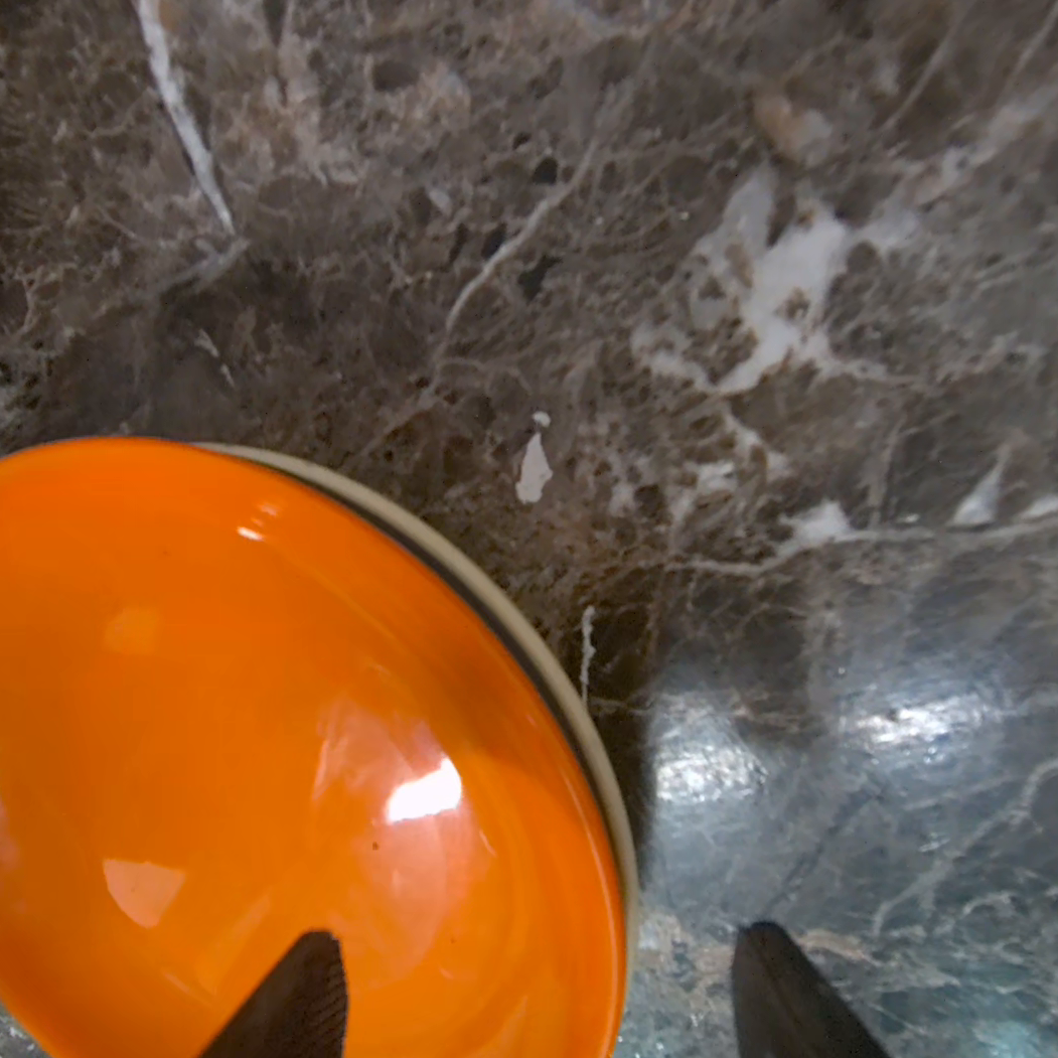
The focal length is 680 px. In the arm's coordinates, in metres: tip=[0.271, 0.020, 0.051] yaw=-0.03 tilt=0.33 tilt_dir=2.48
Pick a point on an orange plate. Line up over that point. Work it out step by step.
Orange plate: at (215, 741)
Spot straight below the gripper: (559, 890)
Error right in the image ≈ -0.067 m
Error up in the image ≈ 0.013 m
Image right, in the arm's axes = (cos(yaw), sin(yaw)) = (cos(-0.03), sin(-0.03)) = (1.000, -0.030)
Image up, in the arm's axes = (-sin(yaw), cos(yaw)) = (0.030, 1.000)
Move = error right * image right + error up * image up = -0.067 * (1.000, -0.030) + 0.013 * (0.030, 1.000) = (-0.067, 0.015) m
Goal = tip + move = (0.271, 0.020) + (-0.067, 0.015) = (0.204, 0.035) m
Distance to move = sqrt((-0.067)^2 + 0.015^2) = 0.069 m
Lined up before the move (within 0.02 m)? 0.069 >= 0.02, so no
